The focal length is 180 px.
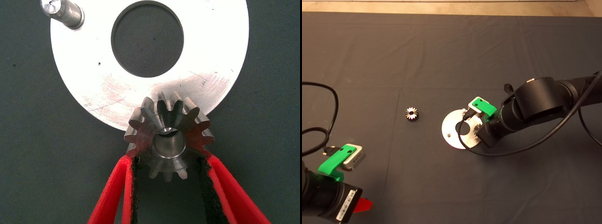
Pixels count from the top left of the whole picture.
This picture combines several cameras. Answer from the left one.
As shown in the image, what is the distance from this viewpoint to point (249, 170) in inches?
5.96

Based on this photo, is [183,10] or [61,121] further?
[61,121]

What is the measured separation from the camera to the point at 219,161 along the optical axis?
8.1 centimetres

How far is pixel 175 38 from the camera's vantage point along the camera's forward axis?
0.438ft

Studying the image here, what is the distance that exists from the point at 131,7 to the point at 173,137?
99 millimetres

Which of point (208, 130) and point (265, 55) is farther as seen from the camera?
point (265, 55)

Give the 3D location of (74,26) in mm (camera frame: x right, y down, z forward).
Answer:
(-54, -61, 130)

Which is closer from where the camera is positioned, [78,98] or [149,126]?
[149,126]

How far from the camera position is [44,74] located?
0.14 m

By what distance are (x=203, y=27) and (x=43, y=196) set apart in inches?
7.92

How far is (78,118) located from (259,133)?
14.9 cm

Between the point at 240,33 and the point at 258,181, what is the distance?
0.12 m

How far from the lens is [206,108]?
13.8 cm

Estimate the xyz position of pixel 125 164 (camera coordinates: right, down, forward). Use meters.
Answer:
(-0.011, 0.024, 0.083)

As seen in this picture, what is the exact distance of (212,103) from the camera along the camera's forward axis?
0.14 m

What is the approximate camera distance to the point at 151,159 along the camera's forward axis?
0.09m

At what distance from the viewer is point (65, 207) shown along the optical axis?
0.17 m
